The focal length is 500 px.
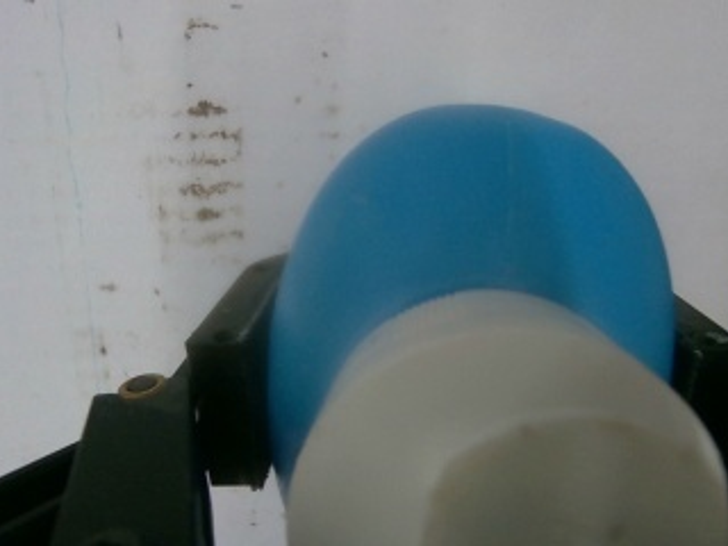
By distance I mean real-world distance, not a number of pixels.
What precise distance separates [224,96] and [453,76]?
0.322ft

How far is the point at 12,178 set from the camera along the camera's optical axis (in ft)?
0.760

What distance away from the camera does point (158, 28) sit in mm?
212

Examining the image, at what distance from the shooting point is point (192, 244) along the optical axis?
0.230m

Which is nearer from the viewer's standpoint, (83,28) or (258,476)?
(258,476)

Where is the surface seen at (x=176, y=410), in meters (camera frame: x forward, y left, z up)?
(0.069, 0.026, -0.019)

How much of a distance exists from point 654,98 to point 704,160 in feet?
0.113

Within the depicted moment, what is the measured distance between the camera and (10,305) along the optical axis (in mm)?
245

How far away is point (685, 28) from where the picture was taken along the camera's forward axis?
192 mm

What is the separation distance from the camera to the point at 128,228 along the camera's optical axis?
0.758 ft

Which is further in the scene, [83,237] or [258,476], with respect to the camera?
[83,237]

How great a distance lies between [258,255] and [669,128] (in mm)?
186

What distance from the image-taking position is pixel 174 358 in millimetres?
242

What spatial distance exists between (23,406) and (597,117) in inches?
11.97

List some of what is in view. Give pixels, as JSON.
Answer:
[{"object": "blue shoulder", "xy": [478, 228]}, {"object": "white cap", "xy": [513, 433]}]

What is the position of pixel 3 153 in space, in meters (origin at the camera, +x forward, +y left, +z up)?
(0.230, 0.162, 0.054)

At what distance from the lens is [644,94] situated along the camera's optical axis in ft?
0.651

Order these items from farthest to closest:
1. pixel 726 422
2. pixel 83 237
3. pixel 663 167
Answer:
pixel 83 237 → pixel 663 167 → pixel 726 422
